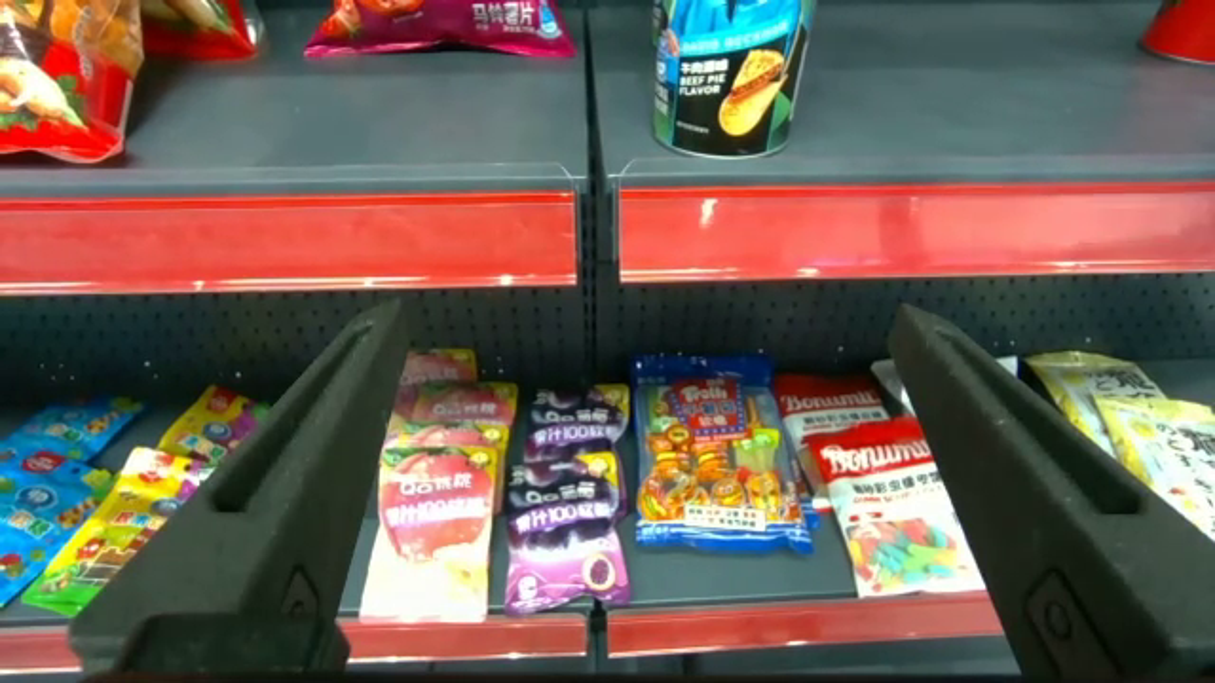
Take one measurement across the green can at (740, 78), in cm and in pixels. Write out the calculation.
Actual size ≈ 6.1 cm
Edges: (655, 78), (798, 78)
Apparent size = 798 - 655 = 143 px
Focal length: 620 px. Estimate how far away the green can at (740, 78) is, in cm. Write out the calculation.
Distance = focal length * actual size / apparent size = 620 * 6.1 / 143 = 26.4 cm
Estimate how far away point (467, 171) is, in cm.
25.3
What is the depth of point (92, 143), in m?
0.266
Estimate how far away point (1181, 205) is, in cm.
26.1
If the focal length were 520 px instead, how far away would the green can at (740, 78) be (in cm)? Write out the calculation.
Distance = focal length * actual size / apparent size = 520 * 6.1 / 143 = 22.2 cm
